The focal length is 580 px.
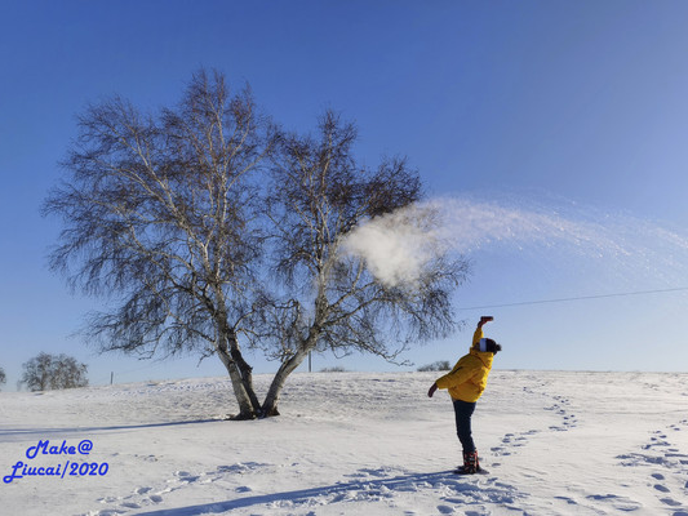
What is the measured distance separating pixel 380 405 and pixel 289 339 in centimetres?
460

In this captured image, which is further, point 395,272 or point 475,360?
point 395,272

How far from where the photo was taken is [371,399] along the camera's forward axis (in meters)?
21.1

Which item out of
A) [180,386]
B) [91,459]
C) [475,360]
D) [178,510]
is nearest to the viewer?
[178,510]

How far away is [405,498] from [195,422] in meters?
11.3

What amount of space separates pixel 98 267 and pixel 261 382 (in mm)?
11953

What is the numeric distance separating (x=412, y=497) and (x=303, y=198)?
40.5 feet

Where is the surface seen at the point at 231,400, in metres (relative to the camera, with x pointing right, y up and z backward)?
(-4.26, -5.42, -22.23)

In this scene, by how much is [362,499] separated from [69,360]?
74984mm

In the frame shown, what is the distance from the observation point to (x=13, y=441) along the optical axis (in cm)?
1304

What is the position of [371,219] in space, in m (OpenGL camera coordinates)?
(0.84, 1.17, -17.94)

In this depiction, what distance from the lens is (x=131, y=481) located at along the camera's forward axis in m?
8.16

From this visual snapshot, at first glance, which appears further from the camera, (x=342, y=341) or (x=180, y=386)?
(x=180, y=386)

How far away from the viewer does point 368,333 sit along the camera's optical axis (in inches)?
697

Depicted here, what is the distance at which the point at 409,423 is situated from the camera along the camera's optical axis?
1595 centimetres

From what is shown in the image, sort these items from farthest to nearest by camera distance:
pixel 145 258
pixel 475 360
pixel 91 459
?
pixel 145 258 → pixel 91 459 → pixel 475 360

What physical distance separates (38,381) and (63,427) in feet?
212

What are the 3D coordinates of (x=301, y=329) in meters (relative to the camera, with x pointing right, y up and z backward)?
(-1.27, -2.14, -17.42)

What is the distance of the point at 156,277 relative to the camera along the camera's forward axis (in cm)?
1661

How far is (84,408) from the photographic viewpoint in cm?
2201

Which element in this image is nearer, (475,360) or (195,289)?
(475,360)

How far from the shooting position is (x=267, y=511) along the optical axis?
21.0ft

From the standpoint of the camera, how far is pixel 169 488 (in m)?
7.70
